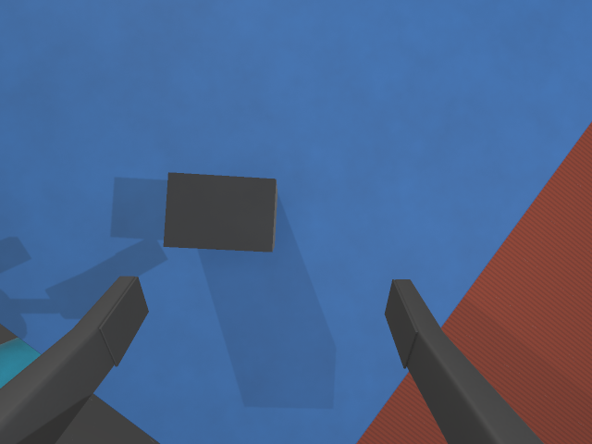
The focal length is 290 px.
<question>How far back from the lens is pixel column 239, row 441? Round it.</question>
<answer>Depth: 29 centimeters.</answer>
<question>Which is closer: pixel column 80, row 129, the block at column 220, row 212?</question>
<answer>It looks like the block at column 220, row 212 is nearer.</answer>
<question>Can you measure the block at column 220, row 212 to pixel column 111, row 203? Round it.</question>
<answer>My estimate is 15 centimeters.</answer>
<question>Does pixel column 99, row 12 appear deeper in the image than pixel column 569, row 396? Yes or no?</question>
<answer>No.</answer>
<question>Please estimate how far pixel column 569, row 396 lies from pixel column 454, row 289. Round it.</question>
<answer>Approximately 141 centimeters.</answer>
